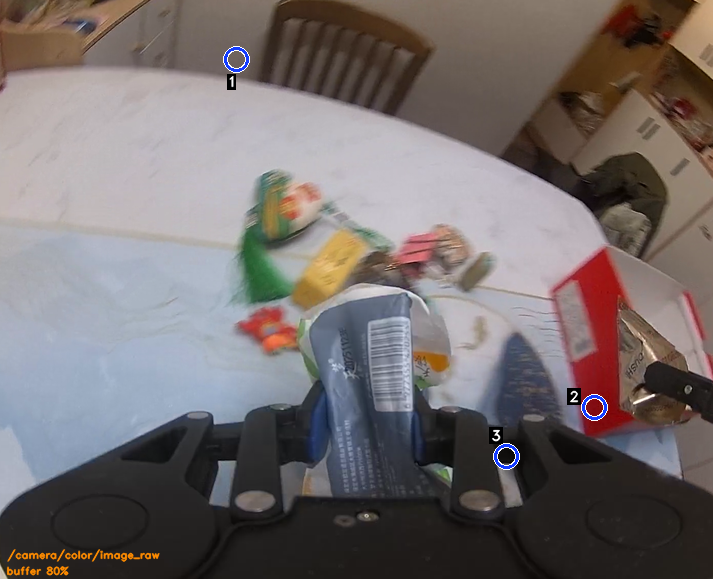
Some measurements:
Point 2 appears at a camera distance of 35 cm.
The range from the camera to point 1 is 99 cm.
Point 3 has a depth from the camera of 9 cm.
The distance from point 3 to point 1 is 126 cm.
